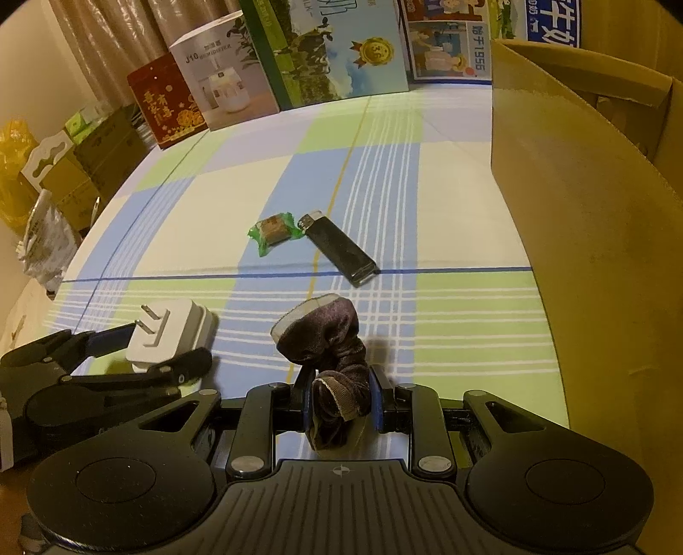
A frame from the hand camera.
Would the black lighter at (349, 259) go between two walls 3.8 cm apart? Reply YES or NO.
YES
